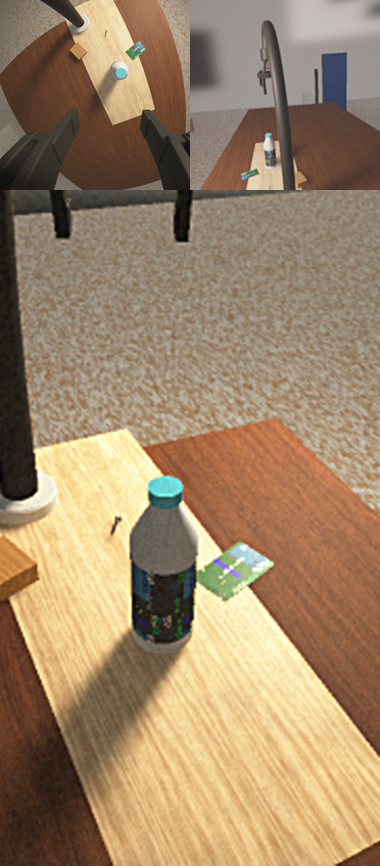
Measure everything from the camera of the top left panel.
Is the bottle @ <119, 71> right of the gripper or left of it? right
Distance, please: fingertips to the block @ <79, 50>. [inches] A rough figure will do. approximately 16 inches
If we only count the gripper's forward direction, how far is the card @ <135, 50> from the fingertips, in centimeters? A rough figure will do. approximately 39 centimeters
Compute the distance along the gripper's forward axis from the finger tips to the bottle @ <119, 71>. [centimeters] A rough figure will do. approximately 21 centimeters
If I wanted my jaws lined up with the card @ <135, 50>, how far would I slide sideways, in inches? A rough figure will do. 4 inches right
